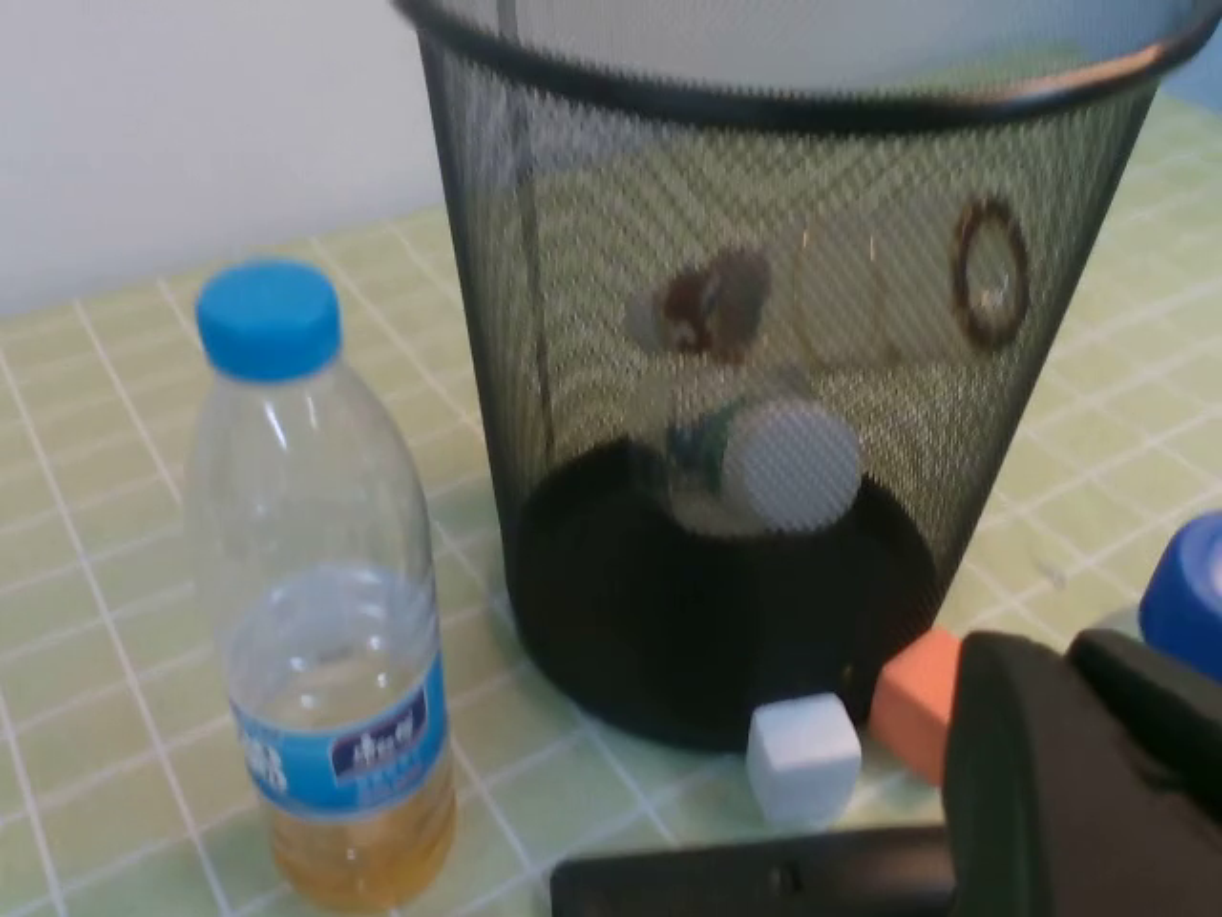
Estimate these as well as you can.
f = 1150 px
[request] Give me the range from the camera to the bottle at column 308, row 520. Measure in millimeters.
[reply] About 289mm.
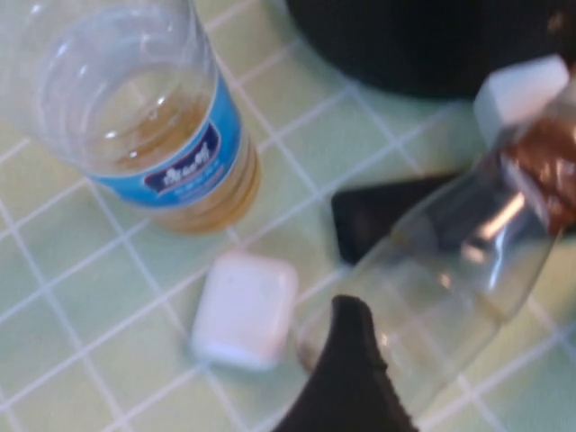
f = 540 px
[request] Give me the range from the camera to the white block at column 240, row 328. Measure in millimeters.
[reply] About 248mm.
